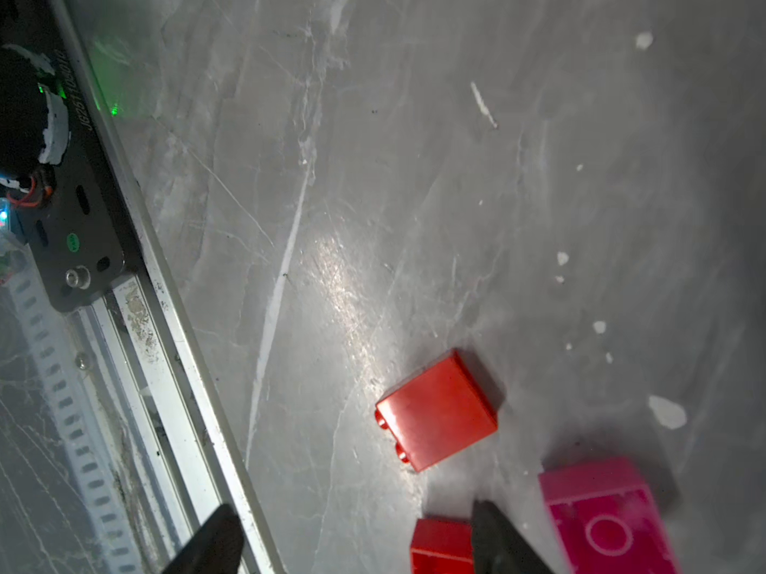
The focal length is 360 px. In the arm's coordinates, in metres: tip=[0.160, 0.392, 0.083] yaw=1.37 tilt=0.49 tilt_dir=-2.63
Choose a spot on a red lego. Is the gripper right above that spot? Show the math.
Red lego: pixel (438, 416)
Spot straight below the gripper: (400, 436)
Offset right in the image: about 0.014 m
Offset up in the image: about 0.010 m
Image right, in the arm's axes = (cos(yaw), sin(yaw)) = (cos(1.37), sin(1.37)) = (0.199, 0.980)
Image up, in the arm's axes = (-sin(yaw), cos(yaw)) = (-0.980, 0.199)
Move = offset right * image right + offset up * image up = 0.014 * (0.199, 0.980) + 0.010 * (-0.980, 0.199) = (-0.007, 0.016) m
New position = tip + move = (0.160, 0.392) + (-0.007, 0.016) = (0.153, 0.408) m
Distance to move = sqrt((-0.007)^2 + 0.016^2) = 0.017 m
Lined up (within 0.02 m)? 0.017 < 0.02, so yes
